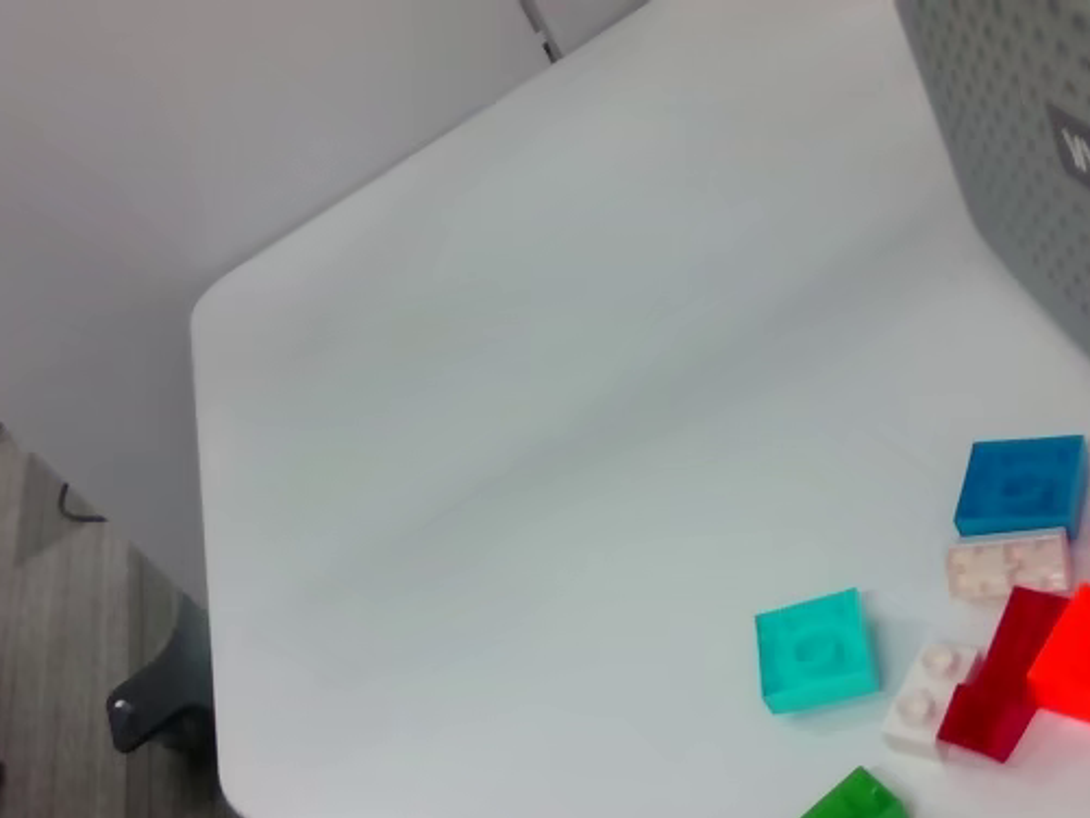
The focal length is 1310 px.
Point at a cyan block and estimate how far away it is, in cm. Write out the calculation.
Position in the image: (816, 651)
Opposite edges: (761, 667), (871, 640)
Apparent size = sqrt((871 - 761)**2 + (667 - 640)**2) = 113 px
Physical size ~ 3.2 cm
Depth = focal length * physical size / apparent size = 1310 * 3.2 / 113 = 37.1 cm
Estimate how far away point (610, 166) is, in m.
0.620
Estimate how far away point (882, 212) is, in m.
0.504
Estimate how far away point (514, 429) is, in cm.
52.8
